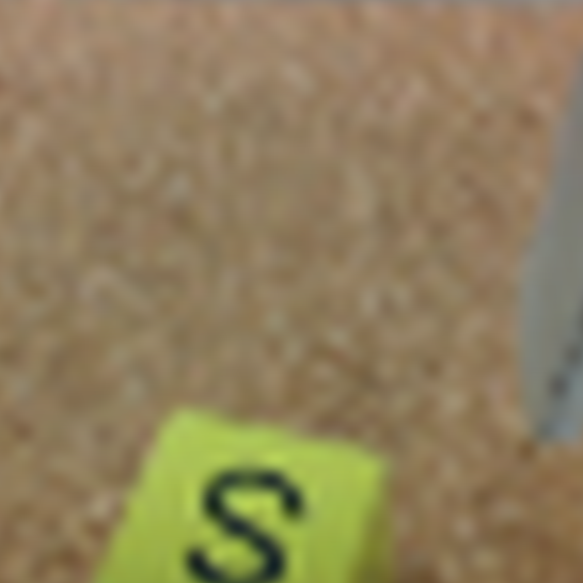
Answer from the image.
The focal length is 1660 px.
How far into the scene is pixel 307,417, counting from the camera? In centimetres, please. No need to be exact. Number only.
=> 28
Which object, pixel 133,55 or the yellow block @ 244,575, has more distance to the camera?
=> pixel 133,55
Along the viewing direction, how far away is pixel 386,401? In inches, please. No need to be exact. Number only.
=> 11
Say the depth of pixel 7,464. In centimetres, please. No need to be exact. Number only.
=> 28
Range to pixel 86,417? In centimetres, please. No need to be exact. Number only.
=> 28
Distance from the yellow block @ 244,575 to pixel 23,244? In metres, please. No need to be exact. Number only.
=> 0.11
